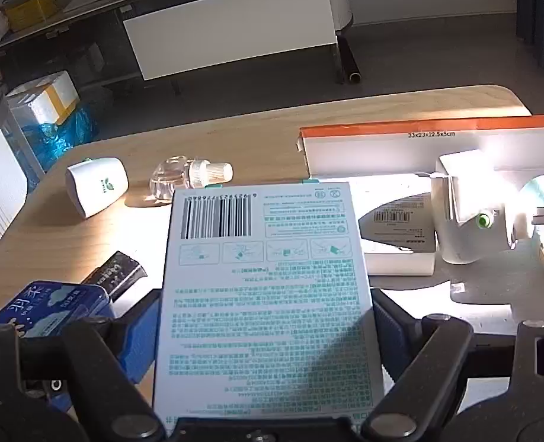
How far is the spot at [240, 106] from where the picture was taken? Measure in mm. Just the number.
1388
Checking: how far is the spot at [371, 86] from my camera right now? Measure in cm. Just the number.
130.9
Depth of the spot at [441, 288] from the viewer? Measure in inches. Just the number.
10.7
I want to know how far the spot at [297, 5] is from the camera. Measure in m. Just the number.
1.101
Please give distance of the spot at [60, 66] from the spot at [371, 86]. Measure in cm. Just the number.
107.3
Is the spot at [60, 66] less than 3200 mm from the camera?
Yep
